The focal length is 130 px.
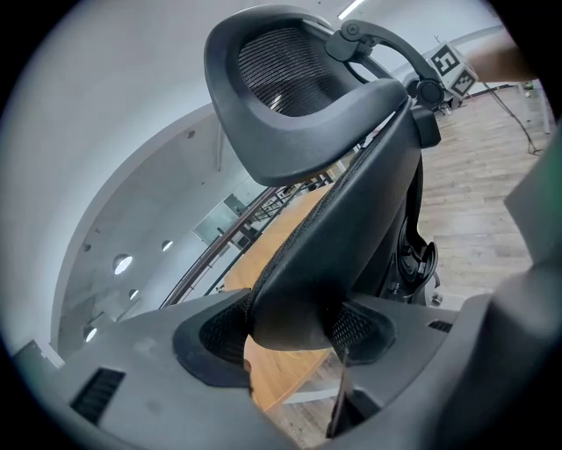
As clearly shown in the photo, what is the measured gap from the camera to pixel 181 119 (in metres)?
0.953
